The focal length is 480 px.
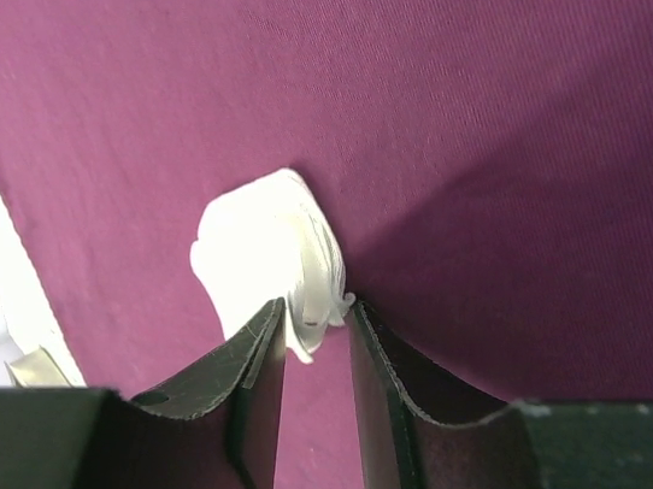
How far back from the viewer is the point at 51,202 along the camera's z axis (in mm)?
300

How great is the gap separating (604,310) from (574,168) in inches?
1.20

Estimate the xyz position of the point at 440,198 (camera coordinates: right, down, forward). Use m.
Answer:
(0.026, -0.011, 0.110)

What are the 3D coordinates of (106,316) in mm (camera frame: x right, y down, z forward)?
(-157, 51, 333)

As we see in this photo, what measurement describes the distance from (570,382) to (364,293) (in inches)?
2.31

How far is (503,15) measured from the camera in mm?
85

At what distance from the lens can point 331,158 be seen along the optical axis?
12.6cm

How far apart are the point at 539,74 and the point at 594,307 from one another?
48 millimetres

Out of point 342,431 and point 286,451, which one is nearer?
point 342,431

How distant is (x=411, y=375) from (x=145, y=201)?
16.1 cm

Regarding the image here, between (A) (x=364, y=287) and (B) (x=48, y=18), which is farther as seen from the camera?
(B) (x=48, y=18)

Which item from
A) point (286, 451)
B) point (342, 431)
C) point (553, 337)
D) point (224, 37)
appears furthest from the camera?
point (286, 451)

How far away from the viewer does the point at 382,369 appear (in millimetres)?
91

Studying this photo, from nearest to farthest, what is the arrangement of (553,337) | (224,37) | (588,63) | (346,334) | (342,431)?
1. (588,63)
2. (553,337)
3. (224,37)
4. (346,334)
5. (342,431)

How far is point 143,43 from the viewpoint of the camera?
0.158 metres

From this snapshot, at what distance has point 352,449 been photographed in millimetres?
189

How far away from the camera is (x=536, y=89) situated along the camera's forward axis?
0.283 feet

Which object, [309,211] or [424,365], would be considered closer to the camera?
[424,365]

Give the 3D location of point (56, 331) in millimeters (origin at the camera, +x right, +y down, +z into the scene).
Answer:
(-300, 97, 517)

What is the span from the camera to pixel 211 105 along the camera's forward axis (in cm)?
14.9

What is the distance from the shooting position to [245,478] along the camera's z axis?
78 millimetres

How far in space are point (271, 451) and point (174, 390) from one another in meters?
0.043

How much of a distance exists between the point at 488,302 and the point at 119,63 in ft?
0.496
